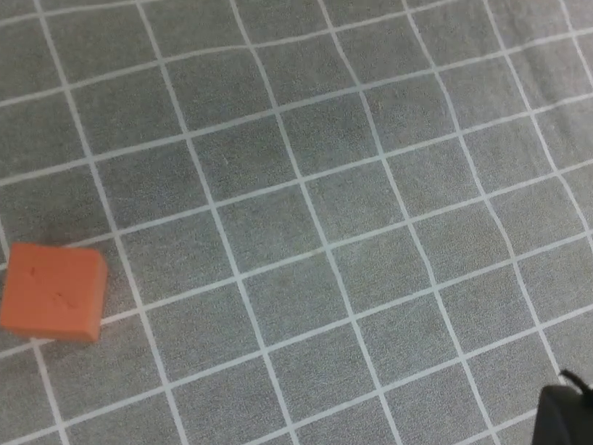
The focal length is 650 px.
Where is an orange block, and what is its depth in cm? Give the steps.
Location: (56, 274)
Endpoints: (49, 337), (57, 247)
Size in pixels = sqrt((57 - 49)**2 + (337 - 247)**2) = 90 px
Actual size ~ 3.8 cm
Distance = focal length * actual size / size in pixels = 650 * 3.8 / 90 = 27.4 cm
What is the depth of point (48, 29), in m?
0.33
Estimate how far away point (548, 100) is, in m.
0.39
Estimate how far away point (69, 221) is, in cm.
31.1
